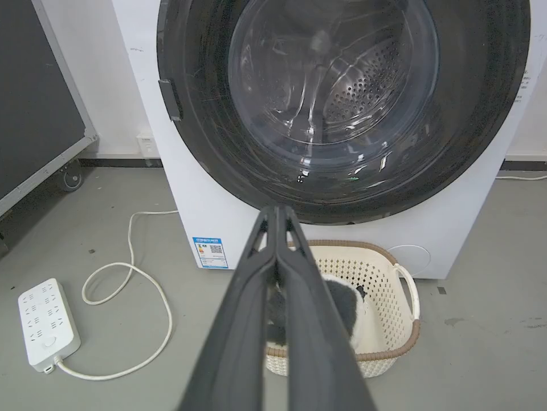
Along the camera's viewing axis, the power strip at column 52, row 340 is 57.6 centimetres out.
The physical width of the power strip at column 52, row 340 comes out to 10.7 centimetres.
